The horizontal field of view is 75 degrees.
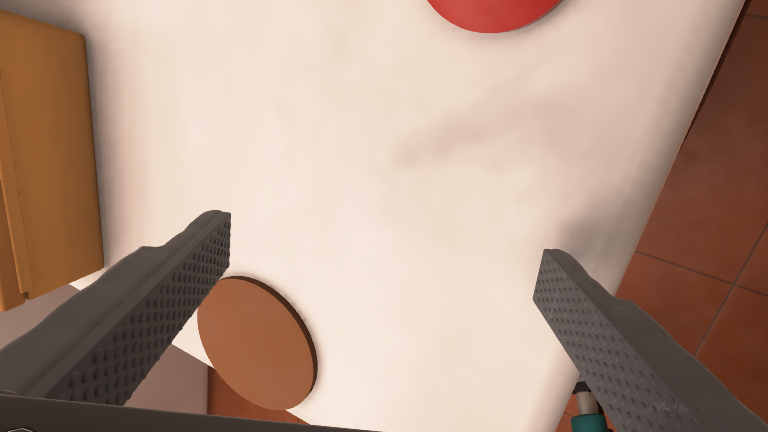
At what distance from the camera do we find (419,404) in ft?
0.95

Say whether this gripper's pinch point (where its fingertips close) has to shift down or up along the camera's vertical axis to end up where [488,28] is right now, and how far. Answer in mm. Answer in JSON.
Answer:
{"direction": "up", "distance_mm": 92}

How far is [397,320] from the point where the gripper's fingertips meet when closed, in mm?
82

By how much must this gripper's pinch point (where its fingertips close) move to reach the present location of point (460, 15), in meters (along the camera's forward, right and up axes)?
(-0.006, 0.030, 0.098)

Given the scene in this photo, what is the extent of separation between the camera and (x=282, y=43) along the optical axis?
25.6 centimetres

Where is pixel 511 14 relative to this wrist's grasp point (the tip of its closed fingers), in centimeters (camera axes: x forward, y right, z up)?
(-1.5, 4.9, 9.5)

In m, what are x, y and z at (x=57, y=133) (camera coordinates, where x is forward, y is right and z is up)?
(0.325, -0.214, 0.054)

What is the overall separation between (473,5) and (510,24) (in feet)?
0.05

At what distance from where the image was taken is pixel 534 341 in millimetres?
244

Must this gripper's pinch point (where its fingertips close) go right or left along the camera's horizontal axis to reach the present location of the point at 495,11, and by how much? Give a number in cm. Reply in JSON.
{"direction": "right", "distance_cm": 4.3}

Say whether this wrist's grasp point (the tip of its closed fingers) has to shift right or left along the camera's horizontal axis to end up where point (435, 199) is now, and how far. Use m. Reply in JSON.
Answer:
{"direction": "right", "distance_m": 0.024}

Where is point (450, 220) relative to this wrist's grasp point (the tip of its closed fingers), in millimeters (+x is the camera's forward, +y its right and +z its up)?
(36, 32, 15)

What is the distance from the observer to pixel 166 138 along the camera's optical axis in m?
0.32

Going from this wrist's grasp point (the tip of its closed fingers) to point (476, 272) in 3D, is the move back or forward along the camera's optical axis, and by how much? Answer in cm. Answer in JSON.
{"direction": "forward", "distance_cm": 3.9}

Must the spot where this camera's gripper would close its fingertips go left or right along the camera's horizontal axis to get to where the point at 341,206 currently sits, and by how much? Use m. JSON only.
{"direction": "left", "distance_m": 0.024}

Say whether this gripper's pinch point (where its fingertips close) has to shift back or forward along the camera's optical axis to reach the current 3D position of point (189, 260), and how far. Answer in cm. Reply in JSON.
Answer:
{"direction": "back", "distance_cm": 4.9}

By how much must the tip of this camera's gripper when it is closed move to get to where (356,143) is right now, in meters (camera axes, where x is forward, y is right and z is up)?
(0.047, -0.015, 0.054)

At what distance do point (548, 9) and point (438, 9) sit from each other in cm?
4.4

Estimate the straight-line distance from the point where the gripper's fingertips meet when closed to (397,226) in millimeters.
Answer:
53
